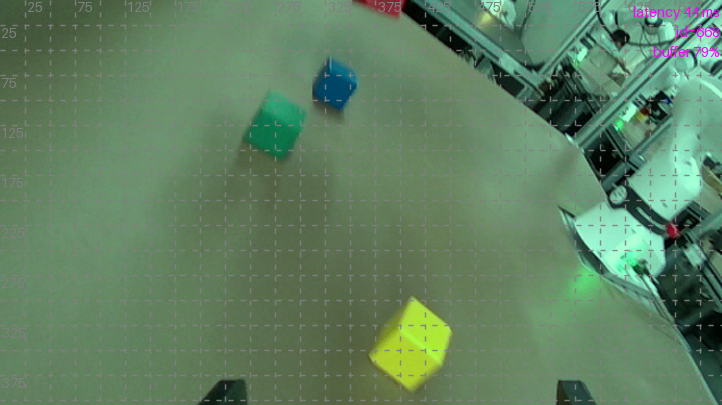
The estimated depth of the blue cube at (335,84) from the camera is 773 millimeters.
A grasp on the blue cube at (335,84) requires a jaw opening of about 58 millimeters.
